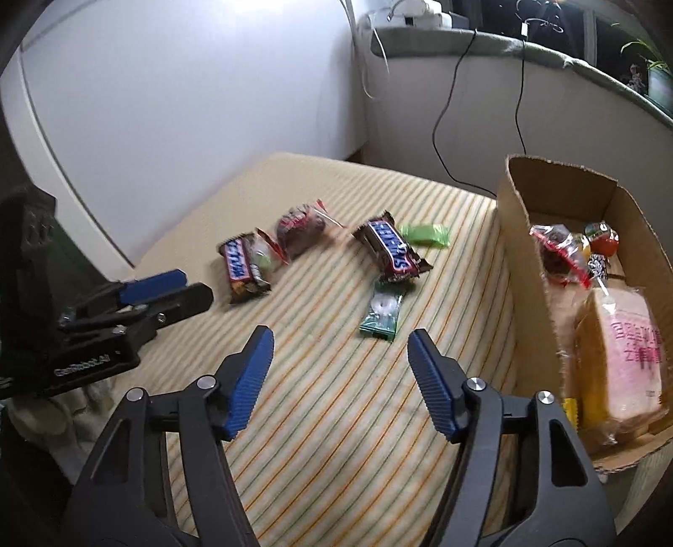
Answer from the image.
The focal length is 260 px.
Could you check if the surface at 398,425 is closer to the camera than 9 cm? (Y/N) N
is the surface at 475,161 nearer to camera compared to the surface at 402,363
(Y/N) N
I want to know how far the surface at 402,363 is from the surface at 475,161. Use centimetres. 50.5
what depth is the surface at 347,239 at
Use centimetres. 23.9
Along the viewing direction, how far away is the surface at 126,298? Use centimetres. 14.9
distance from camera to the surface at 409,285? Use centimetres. 19.4
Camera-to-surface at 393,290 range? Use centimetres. 19.0
